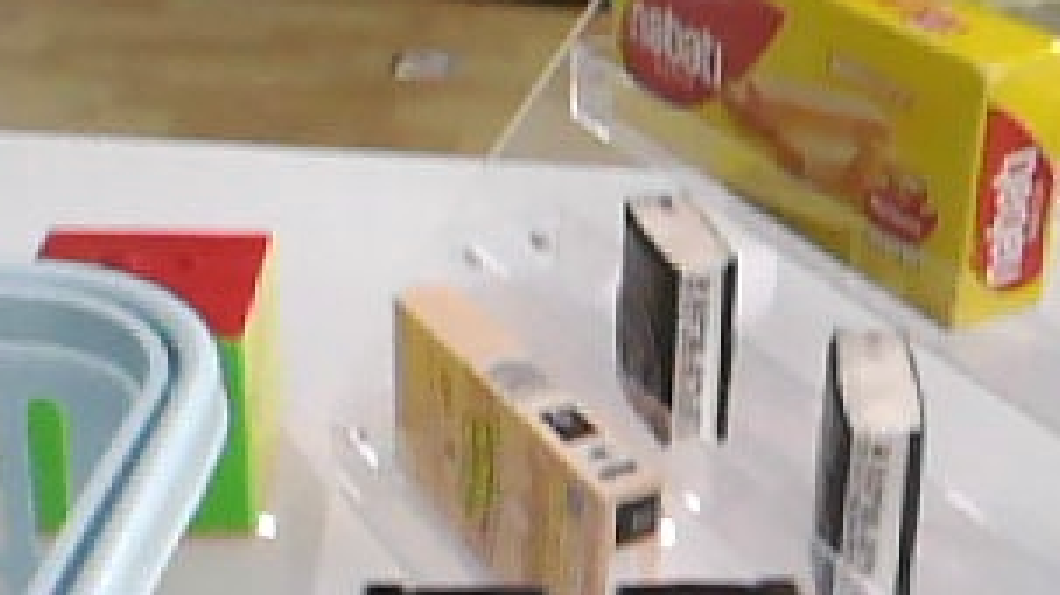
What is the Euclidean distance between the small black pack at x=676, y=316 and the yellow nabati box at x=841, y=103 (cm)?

I get 8.6 centimetres.

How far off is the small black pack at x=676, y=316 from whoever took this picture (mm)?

The small black pack at x=676, y=316 sits about 559 millimetres away.

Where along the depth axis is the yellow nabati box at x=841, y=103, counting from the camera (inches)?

The yellow nabati box at x=841, y=103 sits about 21.2 inches away.

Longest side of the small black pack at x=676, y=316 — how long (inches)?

Somewhere around 3.3 inches.

